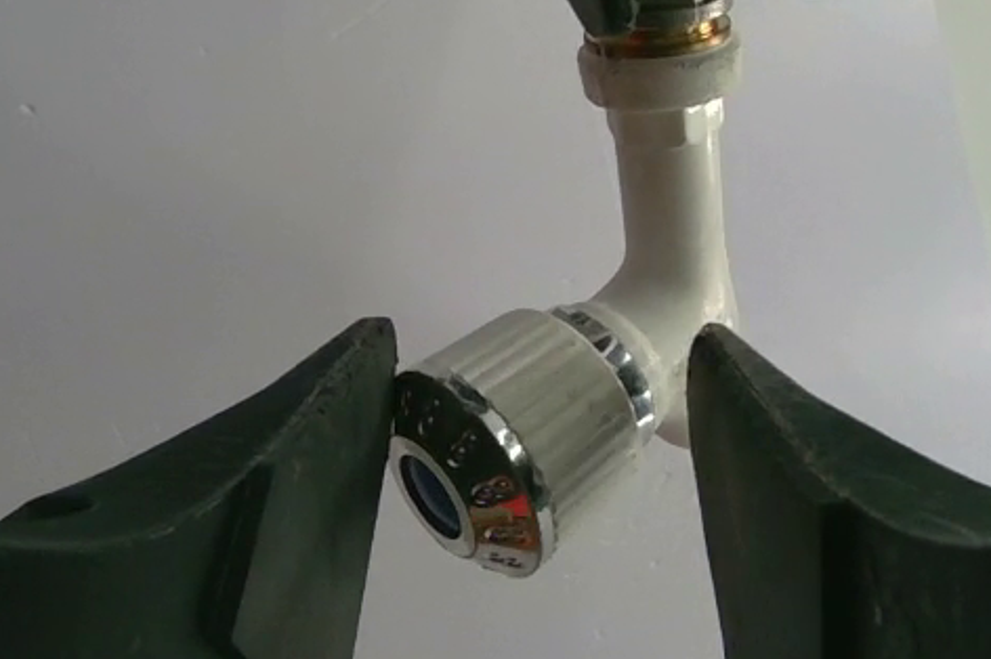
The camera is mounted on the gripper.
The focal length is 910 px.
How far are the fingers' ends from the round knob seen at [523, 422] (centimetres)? 1.7
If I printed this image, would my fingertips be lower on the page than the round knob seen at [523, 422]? no
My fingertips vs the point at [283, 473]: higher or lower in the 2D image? higher
